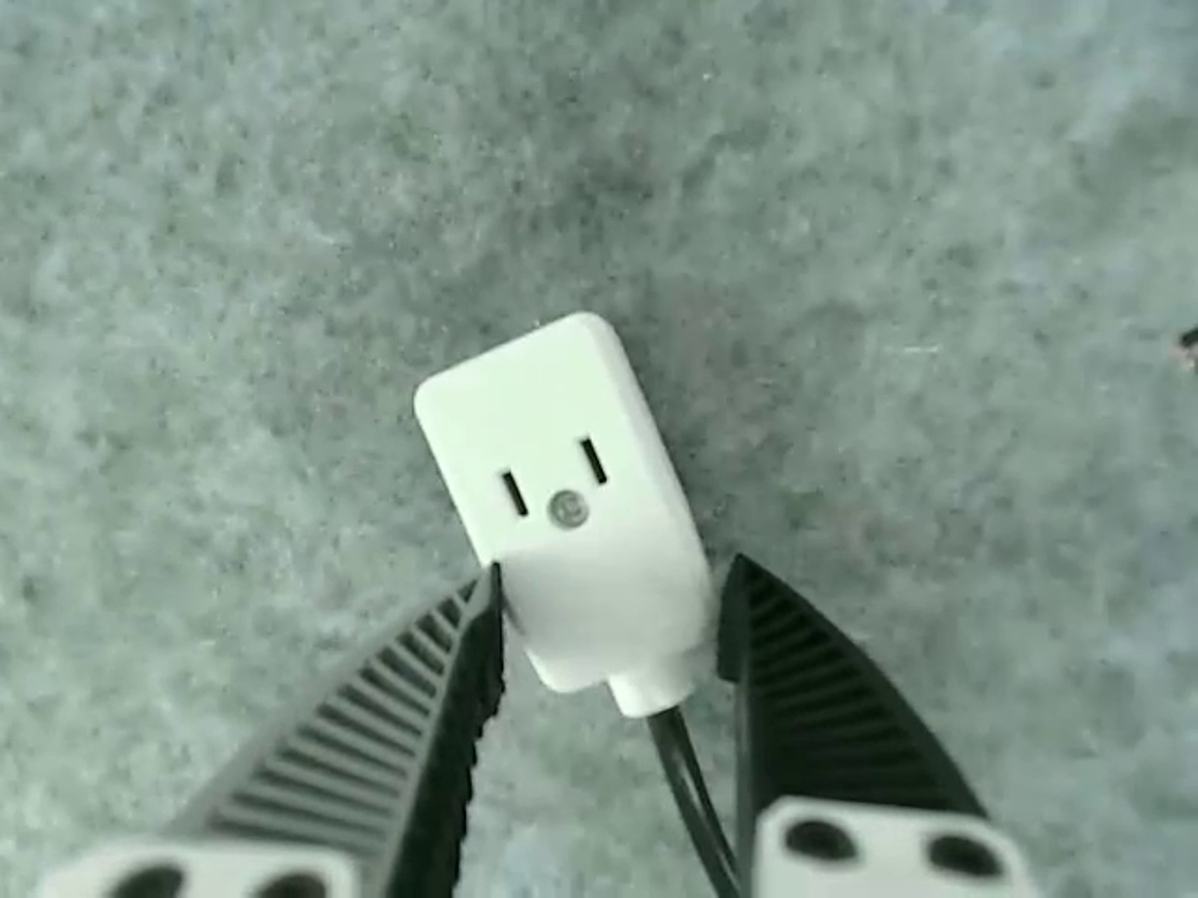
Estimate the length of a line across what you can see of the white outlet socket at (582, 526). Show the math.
Physical span ≈ 2.8 cm
Endpoints: (499, 562), (680, 485)
Span in pixels = √((680 − 499)² + (562 − 485)²) = 197 px
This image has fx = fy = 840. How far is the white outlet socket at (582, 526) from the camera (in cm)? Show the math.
Distance = focal length × physical span / span in pixels = 840 × 2.8 / 197 = 11.9 cm
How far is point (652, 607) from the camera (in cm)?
11.8
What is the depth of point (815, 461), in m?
0.133
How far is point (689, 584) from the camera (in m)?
0.118
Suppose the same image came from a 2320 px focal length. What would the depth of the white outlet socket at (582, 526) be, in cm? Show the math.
Distance = focal length × physical span / span in pixels = 2320 × 2.8 / 197 = 33.0 cm
